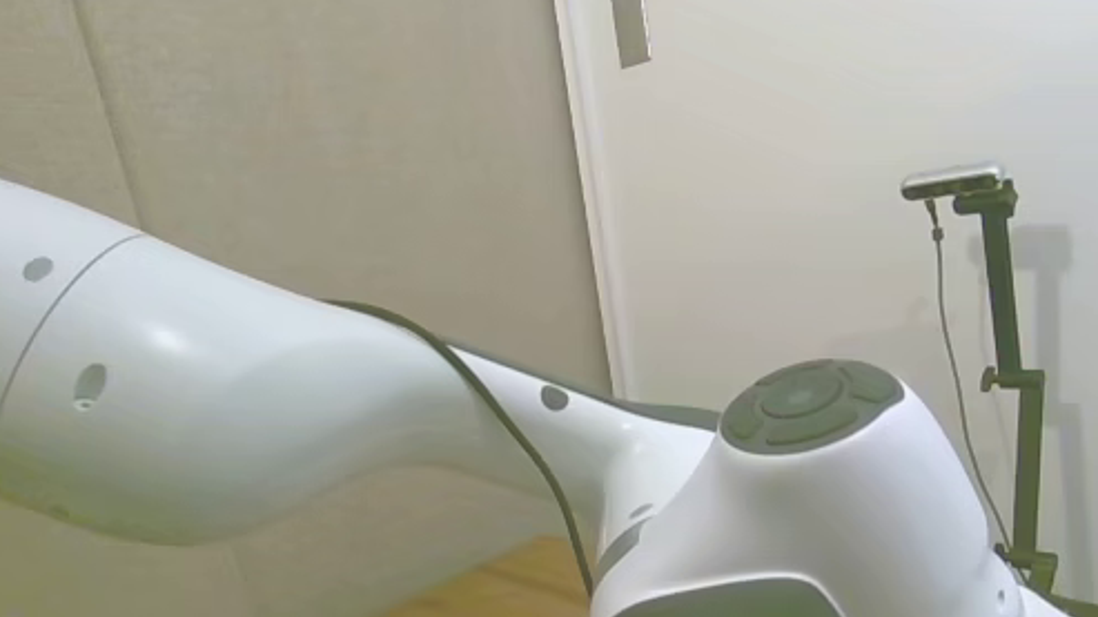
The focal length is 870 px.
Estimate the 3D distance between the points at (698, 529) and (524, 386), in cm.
13.1
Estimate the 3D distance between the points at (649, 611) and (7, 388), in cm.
22.7
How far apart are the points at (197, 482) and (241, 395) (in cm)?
3.4
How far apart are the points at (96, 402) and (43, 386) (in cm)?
1.6
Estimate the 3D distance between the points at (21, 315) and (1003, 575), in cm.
37.3
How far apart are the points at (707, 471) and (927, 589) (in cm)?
9.6
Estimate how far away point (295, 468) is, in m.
0.328
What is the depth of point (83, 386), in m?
0.278
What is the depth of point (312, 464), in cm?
33.7
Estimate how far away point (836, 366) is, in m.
0.345
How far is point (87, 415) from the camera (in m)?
0.280
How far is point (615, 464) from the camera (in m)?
0.439
